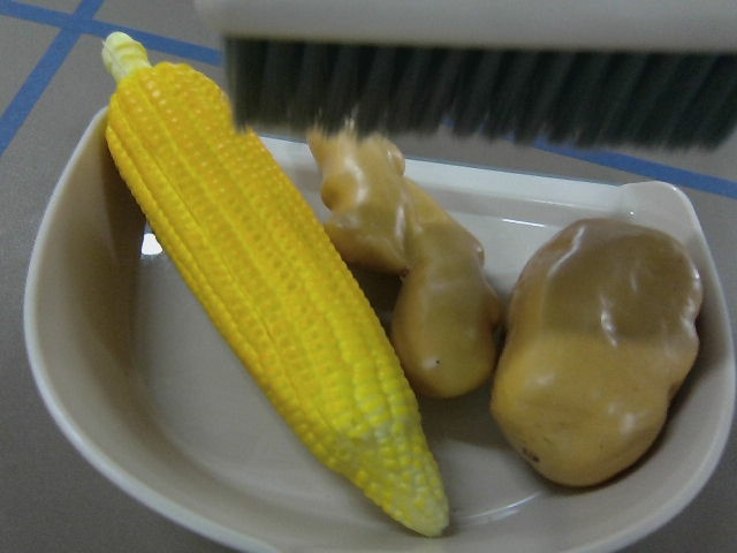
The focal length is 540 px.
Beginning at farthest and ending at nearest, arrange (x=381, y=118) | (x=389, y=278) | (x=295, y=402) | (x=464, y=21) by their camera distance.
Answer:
(x=389, y=278) > (x=295, y=402) > (x=381, y=118) > (x=464, y=21)

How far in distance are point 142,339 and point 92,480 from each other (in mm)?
50

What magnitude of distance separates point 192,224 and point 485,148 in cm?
14.4

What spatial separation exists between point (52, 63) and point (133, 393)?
0.166 metres

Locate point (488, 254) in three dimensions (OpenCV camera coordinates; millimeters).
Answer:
(51, -11, 228)

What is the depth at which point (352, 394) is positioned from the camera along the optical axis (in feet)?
0.515

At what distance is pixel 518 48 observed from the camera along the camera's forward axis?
3.35 inches

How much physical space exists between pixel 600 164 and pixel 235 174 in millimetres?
176

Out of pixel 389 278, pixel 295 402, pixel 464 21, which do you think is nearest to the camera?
pixel 464 21

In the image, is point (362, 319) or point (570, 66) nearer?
point (570, 66)

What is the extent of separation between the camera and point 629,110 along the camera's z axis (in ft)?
0.311

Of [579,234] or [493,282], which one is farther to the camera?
[493,282]

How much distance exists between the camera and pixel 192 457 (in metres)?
0.181

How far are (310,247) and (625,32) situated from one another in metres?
0.111

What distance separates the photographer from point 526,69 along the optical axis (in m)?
0.091

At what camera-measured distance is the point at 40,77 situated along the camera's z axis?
9.59 inches

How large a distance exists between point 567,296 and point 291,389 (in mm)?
90

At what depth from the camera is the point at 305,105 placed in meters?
0.099

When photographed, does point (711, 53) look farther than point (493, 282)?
No

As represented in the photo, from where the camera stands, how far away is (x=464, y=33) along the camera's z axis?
3.16 inches

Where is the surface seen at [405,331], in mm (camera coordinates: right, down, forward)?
(12, 17, 180)

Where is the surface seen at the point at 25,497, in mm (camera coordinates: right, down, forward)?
(-111, 70, 172)

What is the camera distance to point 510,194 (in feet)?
0.790
